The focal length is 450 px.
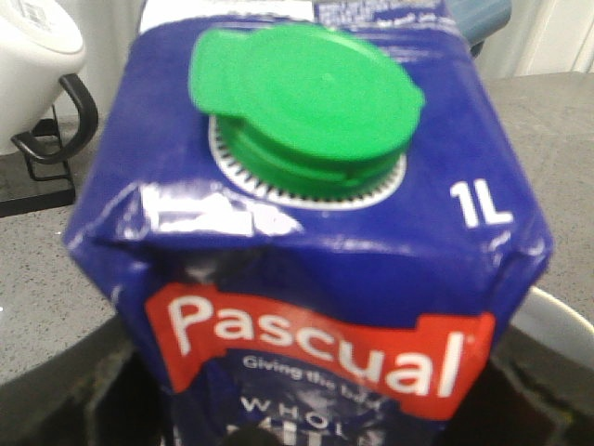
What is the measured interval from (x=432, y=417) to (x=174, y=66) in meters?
0.07

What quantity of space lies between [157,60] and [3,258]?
0.30 m

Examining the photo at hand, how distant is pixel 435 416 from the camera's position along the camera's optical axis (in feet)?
0.24

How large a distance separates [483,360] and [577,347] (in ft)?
0.48

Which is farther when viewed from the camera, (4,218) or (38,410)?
(4,218)

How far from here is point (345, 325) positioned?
0.06 metres

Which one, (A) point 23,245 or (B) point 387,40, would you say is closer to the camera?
(B) point 387,40

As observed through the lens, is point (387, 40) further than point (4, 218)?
No

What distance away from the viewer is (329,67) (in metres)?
0.06

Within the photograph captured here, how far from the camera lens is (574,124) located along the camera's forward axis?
613mm

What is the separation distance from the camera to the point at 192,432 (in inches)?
3.40

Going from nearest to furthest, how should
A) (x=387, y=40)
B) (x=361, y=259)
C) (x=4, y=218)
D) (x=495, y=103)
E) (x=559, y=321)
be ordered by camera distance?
(x=361, y=259) → (x=387, y=40) → (x=559, y=321) → (x=4, y=218) → (x=495, y=103)

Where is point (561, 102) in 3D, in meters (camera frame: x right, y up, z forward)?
(0.391, 0.147, 0.679)

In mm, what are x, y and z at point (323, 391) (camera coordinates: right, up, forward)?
(4, -30, 73)

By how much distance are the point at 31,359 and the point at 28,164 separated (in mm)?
200

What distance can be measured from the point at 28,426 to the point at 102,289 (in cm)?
1.9

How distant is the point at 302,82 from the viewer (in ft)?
0.20

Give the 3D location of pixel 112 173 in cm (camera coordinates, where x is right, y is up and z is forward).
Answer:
(-2.5, 0.4, 6.1)

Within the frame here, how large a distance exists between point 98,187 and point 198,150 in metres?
0.01

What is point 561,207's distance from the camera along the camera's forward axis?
0.44 metres

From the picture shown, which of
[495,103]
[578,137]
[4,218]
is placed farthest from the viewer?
[495,103]

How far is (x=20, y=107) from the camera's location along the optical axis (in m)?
0.29

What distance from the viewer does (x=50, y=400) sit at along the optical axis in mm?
63
